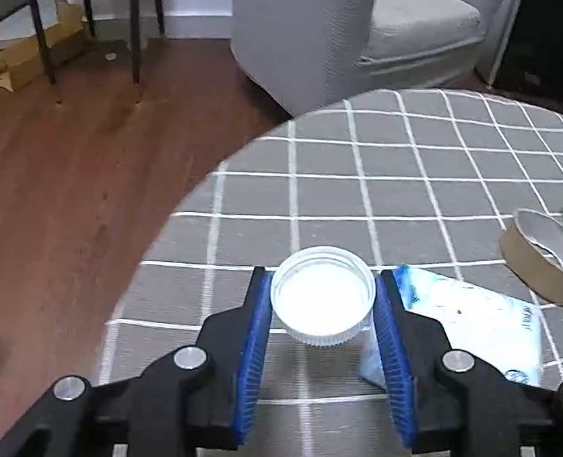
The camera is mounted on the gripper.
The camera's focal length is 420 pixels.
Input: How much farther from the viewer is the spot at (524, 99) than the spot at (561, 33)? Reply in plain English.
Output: Measured from the camera, the spot at (524, 99) sits behind the spot at (561, 33) by 20.4 cm.
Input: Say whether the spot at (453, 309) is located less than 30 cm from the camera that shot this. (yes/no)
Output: Yes
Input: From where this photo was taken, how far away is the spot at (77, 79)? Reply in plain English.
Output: The spot at (77, 79) lies at roughly 127.9 cm from the camera.
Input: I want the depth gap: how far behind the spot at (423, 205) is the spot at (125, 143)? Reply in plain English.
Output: Seen from the camera, the spot at (125, 143) lies further off than the spot at (423, 205) by about 82.9 cm.
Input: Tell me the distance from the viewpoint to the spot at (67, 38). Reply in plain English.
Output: The spot at (67, 38) appears at a camera distance of 129.6 cm.
